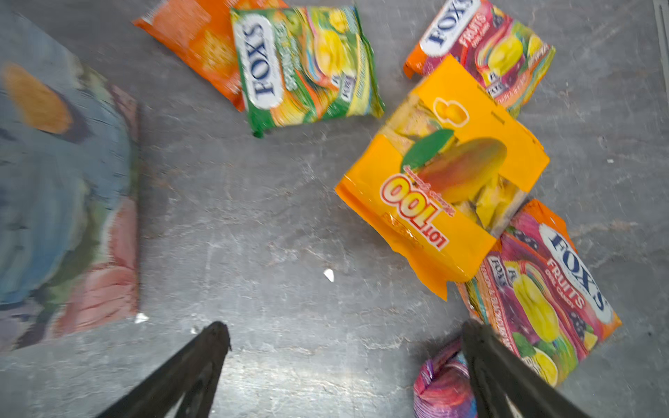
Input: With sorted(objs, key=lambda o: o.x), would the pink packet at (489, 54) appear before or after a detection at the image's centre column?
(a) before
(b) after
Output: b
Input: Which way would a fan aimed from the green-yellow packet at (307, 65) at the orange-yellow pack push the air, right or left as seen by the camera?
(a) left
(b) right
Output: b
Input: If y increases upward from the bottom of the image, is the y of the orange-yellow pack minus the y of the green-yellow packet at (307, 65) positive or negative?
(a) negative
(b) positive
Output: a
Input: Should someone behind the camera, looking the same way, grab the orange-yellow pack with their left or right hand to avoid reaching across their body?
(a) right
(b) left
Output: a
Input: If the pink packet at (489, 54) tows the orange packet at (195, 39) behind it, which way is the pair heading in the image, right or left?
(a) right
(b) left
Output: a
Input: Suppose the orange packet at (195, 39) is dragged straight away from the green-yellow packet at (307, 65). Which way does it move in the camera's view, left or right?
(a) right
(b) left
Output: b
